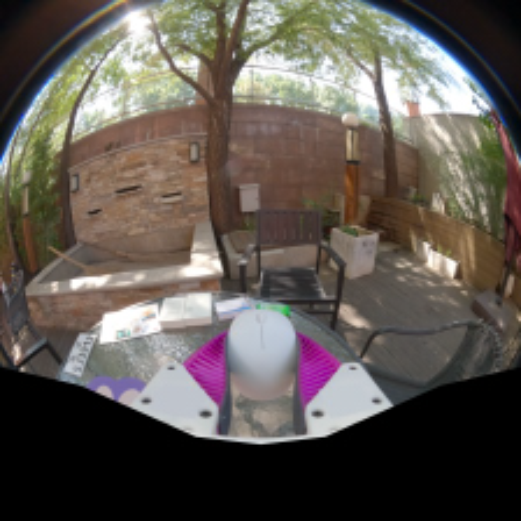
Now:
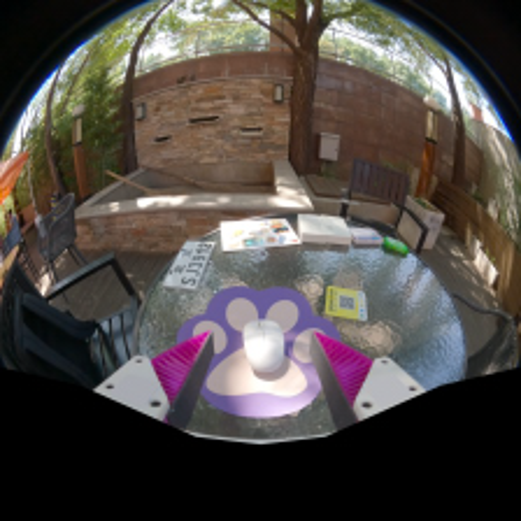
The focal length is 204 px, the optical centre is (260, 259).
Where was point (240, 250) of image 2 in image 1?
[113, 341]
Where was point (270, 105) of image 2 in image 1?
[187, 166]
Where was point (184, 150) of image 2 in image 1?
[114, 222]
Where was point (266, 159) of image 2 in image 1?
[189, 223]
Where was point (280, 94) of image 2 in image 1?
[195, 152]
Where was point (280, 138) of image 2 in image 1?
[199, 199]
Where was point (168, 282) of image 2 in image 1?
[66, 369]
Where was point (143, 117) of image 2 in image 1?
[76, 189]
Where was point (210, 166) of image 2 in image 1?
[138, 237]
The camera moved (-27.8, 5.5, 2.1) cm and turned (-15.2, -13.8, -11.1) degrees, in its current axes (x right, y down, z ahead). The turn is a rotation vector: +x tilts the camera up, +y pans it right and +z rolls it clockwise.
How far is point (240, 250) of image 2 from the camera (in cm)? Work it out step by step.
Same point in image 1: (113, 341)
Lens distortion: too large to triangulate
Depth by eye ≈ 53.1 cm
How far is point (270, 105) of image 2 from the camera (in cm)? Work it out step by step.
Same point in image 1: (187, 166)
Lens distortion: too large to triangulate
Depth by eye ≈ 237.2 cm
